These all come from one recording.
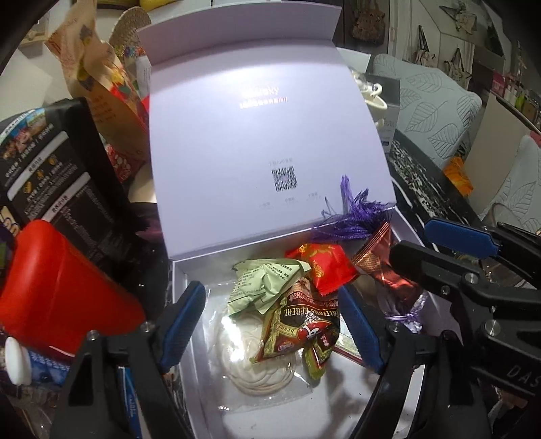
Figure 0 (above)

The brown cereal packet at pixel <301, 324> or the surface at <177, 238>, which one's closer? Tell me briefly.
The brown cereal packet at pixel <301, 324>.
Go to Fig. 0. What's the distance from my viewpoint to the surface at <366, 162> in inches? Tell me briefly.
7.0 inches from the camera.
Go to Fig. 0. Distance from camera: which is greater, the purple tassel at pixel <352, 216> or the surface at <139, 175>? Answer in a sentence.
It would be the surface at <139, 175>.
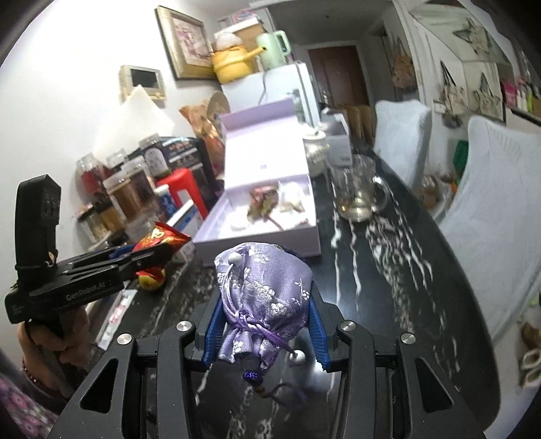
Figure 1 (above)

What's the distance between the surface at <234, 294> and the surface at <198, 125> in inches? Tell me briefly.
22.7 inches or so.
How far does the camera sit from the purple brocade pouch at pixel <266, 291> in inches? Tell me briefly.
3.8 inches, roughly.
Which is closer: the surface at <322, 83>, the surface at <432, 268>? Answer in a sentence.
The surface at <432, 268> is nearer the lens.
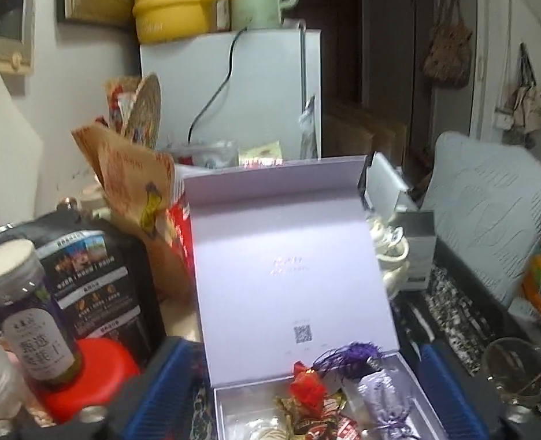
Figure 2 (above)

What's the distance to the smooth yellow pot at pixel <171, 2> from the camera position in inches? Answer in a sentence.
That's 31.0 inches.
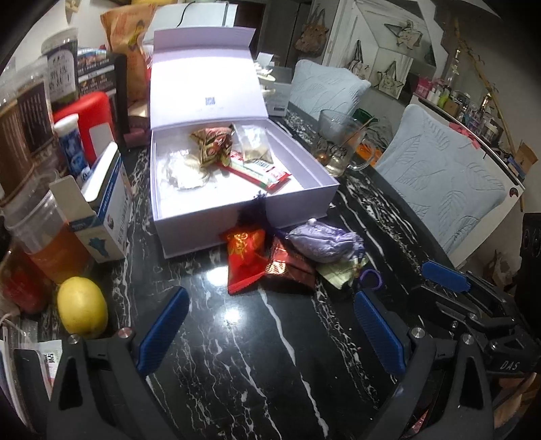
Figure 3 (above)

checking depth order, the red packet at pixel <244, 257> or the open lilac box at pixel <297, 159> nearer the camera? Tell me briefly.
The red packet, I think.
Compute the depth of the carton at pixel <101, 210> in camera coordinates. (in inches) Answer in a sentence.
The carton at pixel <101, 210> sits about 5.9 inches away.
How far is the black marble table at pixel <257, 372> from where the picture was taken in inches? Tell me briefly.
Close to 6.0 inches.
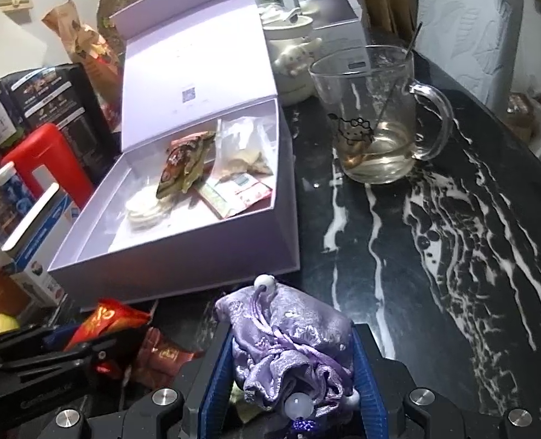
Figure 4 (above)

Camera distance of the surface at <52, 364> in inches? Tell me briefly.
About 5.9 inches from the camera.
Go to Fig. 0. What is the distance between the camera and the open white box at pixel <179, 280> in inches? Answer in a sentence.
Its depth is about 6.4 inches.
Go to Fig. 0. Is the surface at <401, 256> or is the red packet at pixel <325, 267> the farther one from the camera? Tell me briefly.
The red packet at pixel <325, 267>.
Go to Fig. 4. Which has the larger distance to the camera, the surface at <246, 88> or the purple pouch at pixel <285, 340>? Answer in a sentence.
The more distant is the surface at <246, 88>.
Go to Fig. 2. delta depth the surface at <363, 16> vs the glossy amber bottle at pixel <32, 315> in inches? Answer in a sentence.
Depth difference is 124.2 inches.
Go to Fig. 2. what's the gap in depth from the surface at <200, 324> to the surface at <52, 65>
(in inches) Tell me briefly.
by 6.0 inches
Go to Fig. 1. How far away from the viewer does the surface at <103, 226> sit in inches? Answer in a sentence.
Its depth is about 16.5 inches.
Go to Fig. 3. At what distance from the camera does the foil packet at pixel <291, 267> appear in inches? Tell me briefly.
Approximately 7.9 inches.
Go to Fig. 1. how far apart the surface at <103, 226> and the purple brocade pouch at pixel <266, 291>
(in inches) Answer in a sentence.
I get 20.8 inches.
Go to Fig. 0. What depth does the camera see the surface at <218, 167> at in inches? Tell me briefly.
About 6.5 inches.
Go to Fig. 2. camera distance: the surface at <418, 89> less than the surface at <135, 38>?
no
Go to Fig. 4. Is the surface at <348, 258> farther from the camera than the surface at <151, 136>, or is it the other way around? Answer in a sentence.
The surface at <151, 136> lies farther out.
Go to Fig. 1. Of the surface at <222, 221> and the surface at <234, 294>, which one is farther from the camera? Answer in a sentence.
The more distant is the surface at <222, 221>.
